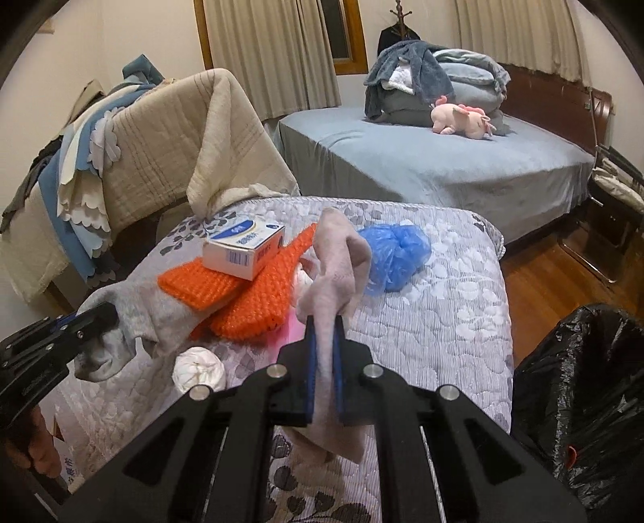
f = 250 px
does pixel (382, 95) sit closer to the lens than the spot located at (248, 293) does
no
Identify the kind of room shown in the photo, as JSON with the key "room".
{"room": "bedroom"}
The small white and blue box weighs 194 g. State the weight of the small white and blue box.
194 g
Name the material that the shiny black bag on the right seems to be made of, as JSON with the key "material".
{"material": "plastic"}
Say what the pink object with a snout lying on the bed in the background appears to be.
a plush pig
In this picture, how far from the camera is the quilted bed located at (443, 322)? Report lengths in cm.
21.6 cm
